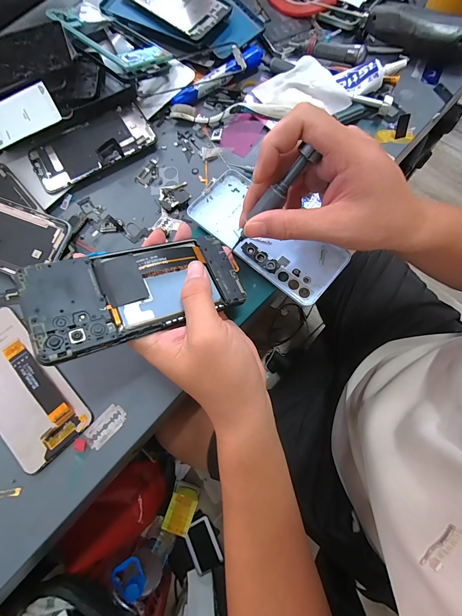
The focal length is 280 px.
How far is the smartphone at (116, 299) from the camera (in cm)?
21.6
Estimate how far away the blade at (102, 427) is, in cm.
26.3
